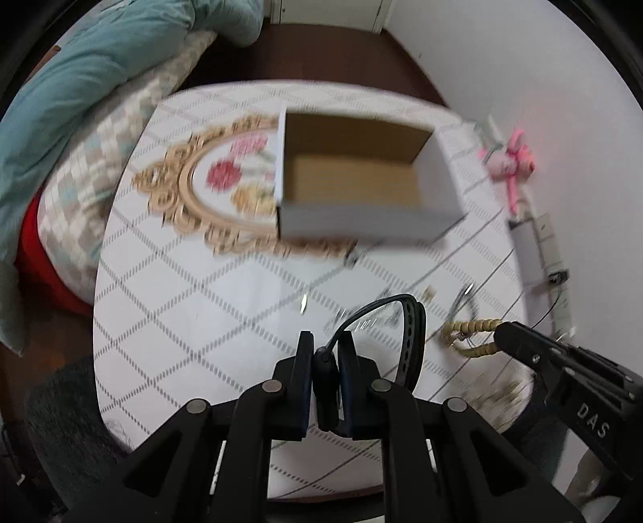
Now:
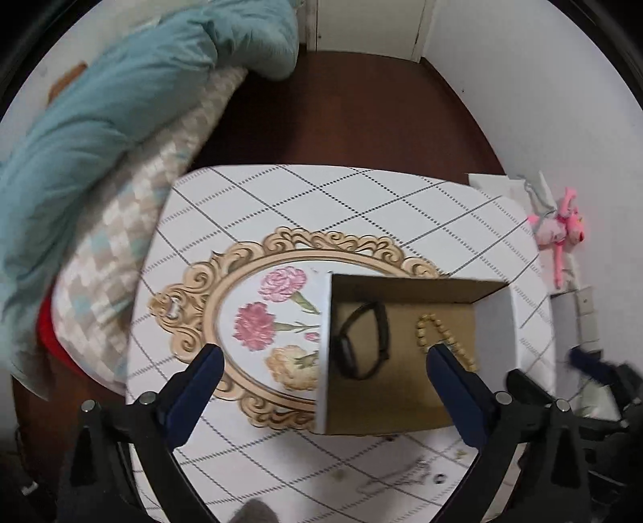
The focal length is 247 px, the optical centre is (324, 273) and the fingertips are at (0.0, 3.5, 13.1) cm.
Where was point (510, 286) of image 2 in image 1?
[437, 137]
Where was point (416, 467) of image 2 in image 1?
[384, 305]
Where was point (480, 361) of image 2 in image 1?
[426, 203]
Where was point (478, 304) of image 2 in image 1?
[416, 161]
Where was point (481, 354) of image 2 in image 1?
[426, 197]
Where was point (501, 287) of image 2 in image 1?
[429, 135]
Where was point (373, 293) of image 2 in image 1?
[322, 138]
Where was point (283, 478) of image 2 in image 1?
[246, 313]
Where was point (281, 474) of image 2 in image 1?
[244, 309]
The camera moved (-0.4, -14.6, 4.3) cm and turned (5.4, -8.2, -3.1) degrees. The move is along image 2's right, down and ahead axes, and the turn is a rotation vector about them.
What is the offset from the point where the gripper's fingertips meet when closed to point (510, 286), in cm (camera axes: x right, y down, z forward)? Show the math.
Match in image 1: (437, 137)
Lens distortion: too large to triangulate
Estimated depth ≈ 18.4 cm
Right of the camera ≈ 17.5 cm
Down from the camera ≈ 1.2 cm
Offset = (right, down, depth) - fingertips = (17.5, 1.2, 18.4) - (0.0, 3.5, 13.1) = (17.5, -2.3, 5.3) cm
Would the fingertips close on that exact spot? no
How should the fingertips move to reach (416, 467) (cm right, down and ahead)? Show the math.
Match in image 1: (384, 305)
Lens distortion: too large to triangulate
Estimated depth ≈ 18.5 cm
Right of the camera ≈ 9.7 cm
Down from the camera ≈ 20.2 cm
Offset = (right, down, depth) - fingertips = (9.7, 20.2, 18.5) - (0.0, 3.5, 13.1) = (9.7, 16.7, 5.4) cm
Would the fingertips close on that exact spot? no
